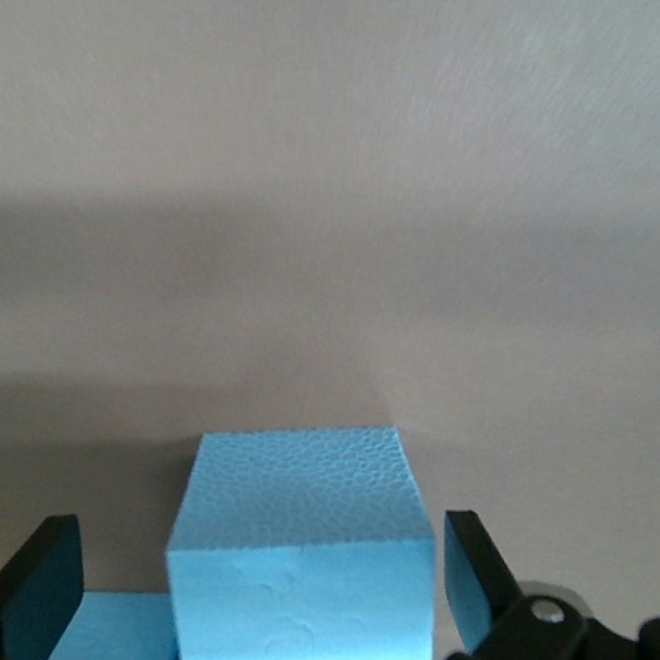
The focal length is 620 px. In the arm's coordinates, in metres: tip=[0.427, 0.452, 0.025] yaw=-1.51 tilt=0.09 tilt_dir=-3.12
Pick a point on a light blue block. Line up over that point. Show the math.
Light blue block: at (301, 560)
Where the gripper would land: (264, 523)
Gap right in the image ≈ 0.010 m
Gap up in the image ≈ 0.012 m (as if seen from straight overhead; perspective puts the point's pixel below the landing spot)
Image right, in the arm's axes = (cos(yaw), sin(yaw)) = (cos(-1.51), sin(-1.51)) = (0.061, -0.998)
Image up, in the arm's axes = (-sin(yaw), cos(yaw)) = (0.998, 0.061)
Move = gap right × image right + gap up × image up = 0.010 × (0.061, -0.998) + 0.012 × (0.998, 0.061) = (0.013, -0.009) m
Goal = tip + move = (0.427, 0.452) + (0.013, -0.009) = (0.440, 0.443) m
Distance to move = √(0.013² + (-0.009)²) = 0.016 m
Lined up before the move (within 0.02 m)? 0.016 < 0.02, so yes
